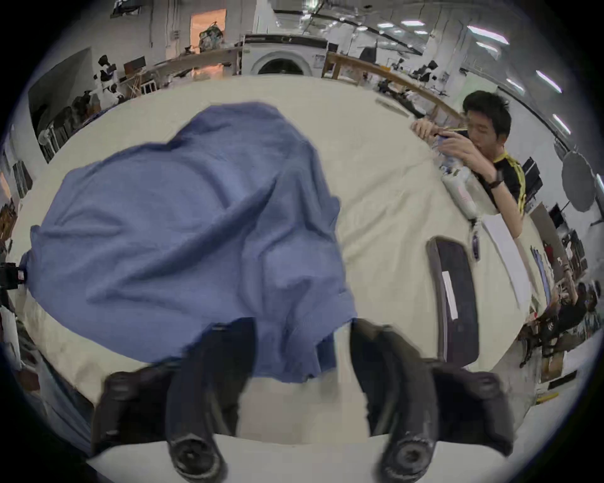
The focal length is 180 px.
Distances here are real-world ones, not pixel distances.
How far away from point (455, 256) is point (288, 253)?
0.710 feet

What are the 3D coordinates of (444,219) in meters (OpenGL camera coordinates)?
(0.225, 0.036, -0.224)

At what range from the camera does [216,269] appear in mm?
196

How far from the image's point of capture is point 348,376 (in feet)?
0.379

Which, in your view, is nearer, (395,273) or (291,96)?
(395,273)

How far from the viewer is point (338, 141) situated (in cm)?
28.1

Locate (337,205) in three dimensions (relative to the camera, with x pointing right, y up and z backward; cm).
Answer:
(3.9, 4.0, -19.4)

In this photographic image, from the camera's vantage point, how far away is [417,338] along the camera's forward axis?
134mm

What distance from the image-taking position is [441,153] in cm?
37.8

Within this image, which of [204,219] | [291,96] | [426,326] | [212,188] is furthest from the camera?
[291,96]

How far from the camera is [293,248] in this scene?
0.696 ft

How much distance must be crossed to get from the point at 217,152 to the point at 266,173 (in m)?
0.129

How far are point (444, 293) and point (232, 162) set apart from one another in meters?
0.363

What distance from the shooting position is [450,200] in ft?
0.847

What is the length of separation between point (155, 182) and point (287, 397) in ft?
1.209

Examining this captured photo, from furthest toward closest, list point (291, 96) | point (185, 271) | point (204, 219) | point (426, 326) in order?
point (291, 96) → point (204, 219) → point (185, 271) → point (426, 326)

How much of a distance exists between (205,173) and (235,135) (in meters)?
0.081

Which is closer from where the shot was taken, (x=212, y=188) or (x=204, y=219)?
(x=204, y=219)

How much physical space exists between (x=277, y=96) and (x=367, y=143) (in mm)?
303

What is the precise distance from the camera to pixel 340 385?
111 millimetres

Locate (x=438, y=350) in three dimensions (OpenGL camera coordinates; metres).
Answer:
(0.142, -0.114, -0.127)

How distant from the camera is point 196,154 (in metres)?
0.283

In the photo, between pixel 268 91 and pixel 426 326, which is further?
pixel 268 91
